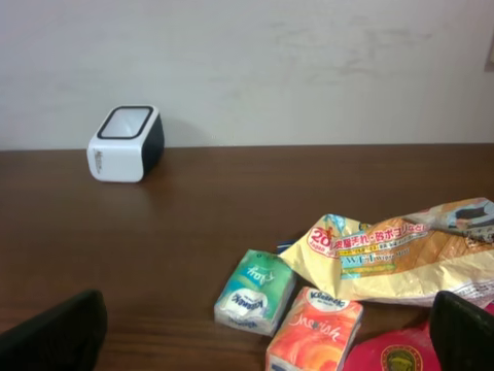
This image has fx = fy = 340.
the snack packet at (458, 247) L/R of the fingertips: Right
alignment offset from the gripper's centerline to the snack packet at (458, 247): Right: 126 mm / down: 58 mm
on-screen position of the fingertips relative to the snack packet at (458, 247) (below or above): Below
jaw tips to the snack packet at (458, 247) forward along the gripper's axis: 110 mm
